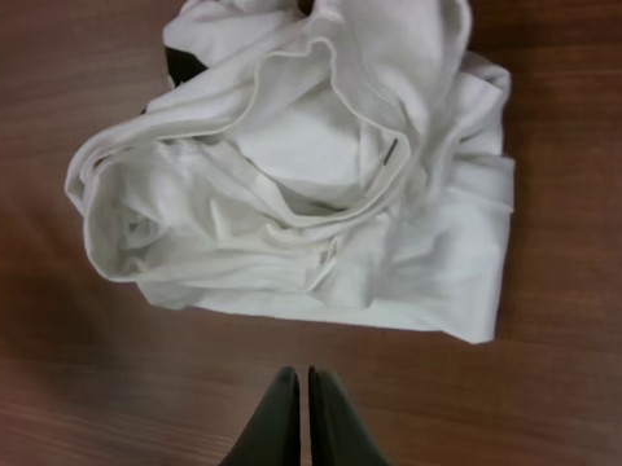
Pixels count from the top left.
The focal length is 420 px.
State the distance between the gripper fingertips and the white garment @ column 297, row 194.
4.9 in
